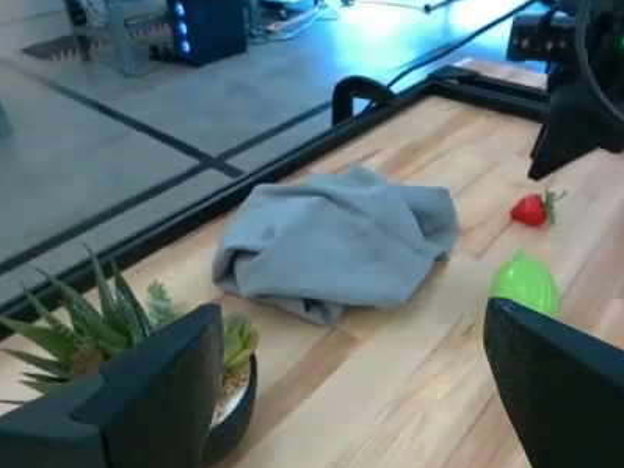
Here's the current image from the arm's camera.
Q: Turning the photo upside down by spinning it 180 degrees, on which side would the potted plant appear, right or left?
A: Right.
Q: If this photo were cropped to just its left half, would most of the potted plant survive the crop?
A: Yes.
